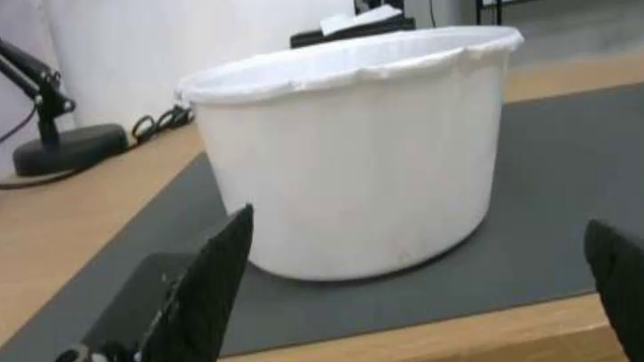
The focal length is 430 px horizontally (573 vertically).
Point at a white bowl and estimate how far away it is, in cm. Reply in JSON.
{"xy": [356, 144], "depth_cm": 21.9}
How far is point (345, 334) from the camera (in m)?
0.225
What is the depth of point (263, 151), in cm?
22.6
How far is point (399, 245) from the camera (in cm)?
24.9
